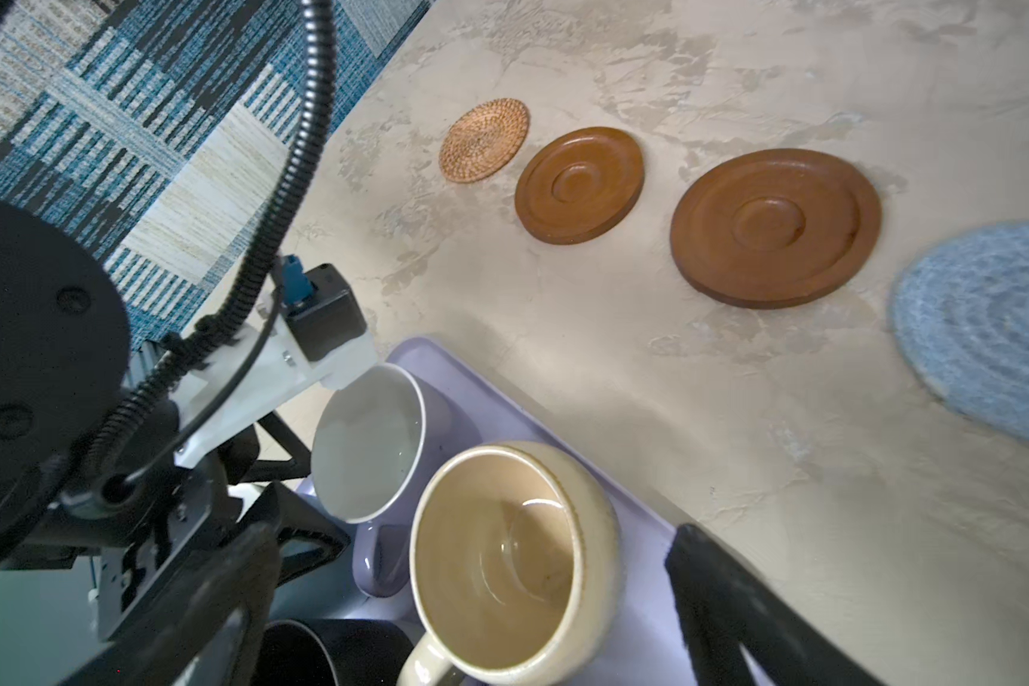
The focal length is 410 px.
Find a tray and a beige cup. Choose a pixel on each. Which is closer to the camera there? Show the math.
Tray: at (645, 657), depth ≈ 20.8 cm
Beige cup: at (513, 555), depth ≈ 24.8 cm
Compare the depths: 20.8 < 24.8
Answer: tray
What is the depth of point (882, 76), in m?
0.272
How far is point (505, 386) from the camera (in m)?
0.312
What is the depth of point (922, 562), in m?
0.180
